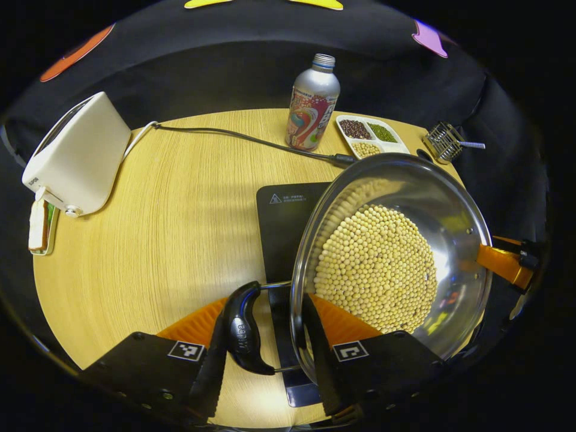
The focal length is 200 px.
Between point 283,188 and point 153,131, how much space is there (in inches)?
12.77

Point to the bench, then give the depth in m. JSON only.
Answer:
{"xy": [167, 240], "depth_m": 0.210}

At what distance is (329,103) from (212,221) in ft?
0.747

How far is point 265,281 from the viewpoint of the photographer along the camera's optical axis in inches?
8.14

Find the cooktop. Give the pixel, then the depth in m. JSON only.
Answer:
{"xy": [284, 222], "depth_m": 0.188}

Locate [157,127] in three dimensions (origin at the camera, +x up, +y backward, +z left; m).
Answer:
(0.208, -0.285, 0.261)

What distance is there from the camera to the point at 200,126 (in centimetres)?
29.7

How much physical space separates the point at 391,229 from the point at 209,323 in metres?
0.201

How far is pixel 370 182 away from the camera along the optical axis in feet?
0.535

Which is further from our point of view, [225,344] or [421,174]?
[421,174]

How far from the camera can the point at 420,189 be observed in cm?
17.8

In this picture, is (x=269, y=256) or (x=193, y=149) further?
(x=193, y=149)

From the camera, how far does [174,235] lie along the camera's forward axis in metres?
0.214

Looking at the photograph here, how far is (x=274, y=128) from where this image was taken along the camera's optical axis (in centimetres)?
30.9

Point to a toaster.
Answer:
(78, 155)

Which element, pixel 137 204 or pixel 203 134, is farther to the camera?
pixel 203 134

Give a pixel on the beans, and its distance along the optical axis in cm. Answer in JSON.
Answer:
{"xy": [376, 267], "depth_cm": 17.5}

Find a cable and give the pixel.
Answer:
(229, 134)

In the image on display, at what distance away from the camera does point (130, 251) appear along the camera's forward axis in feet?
0.635

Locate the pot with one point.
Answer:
[449,198]

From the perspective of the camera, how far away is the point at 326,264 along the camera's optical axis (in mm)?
173

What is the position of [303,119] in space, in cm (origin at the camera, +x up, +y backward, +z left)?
(14.7, -22.9, -2.3)

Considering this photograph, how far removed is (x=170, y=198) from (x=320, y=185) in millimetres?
202
